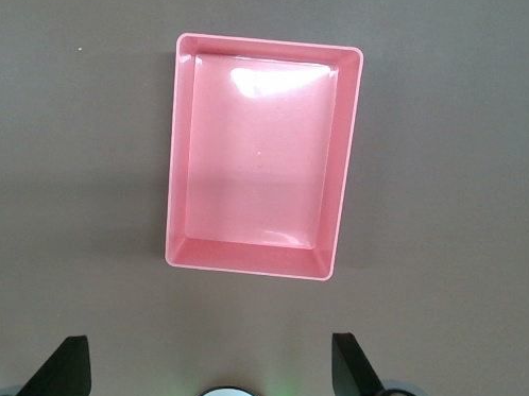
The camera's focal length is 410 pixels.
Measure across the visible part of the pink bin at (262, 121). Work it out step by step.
Actual size ≈ 32.5 cm
Edges: (250, 272), (270, 41)
Apparent size = √((270 - 250)² + (272 - 41)²) = 232 px
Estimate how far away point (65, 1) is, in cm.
61.6
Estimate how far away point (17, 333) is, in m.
0.740
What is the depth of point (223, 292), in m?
0.705
